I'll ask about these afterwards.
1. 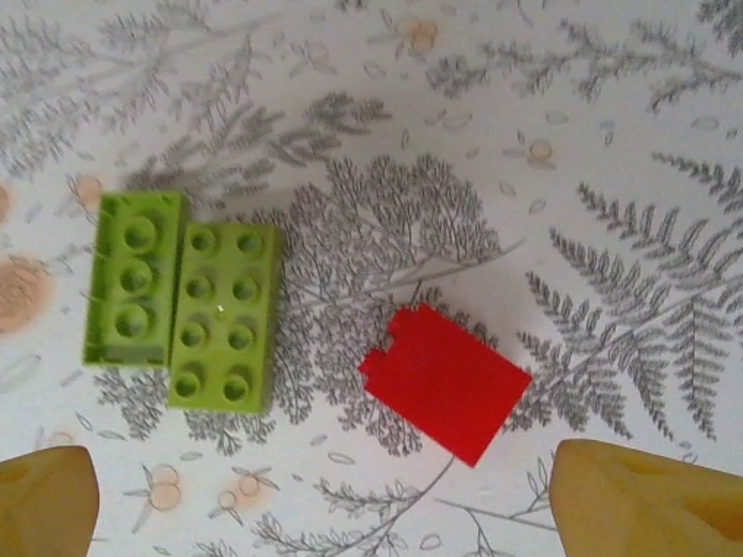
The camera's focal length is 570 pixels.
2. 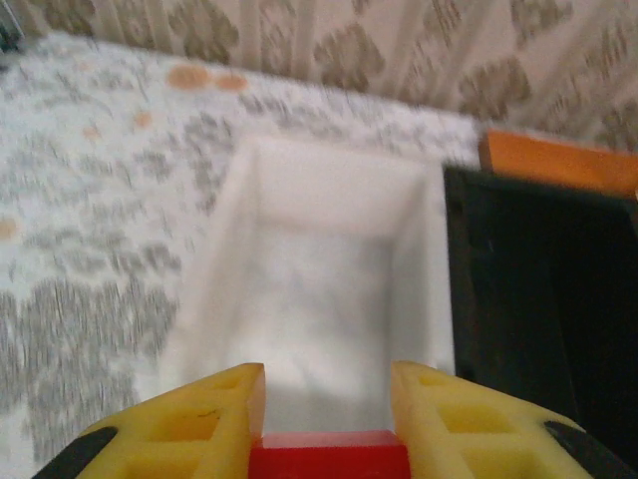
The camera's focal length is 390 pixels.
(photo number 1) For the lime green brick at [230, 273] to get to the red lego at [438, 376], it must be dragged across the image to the right.
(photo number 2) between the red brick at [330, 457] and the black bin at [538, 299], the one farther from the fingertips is the black bin.
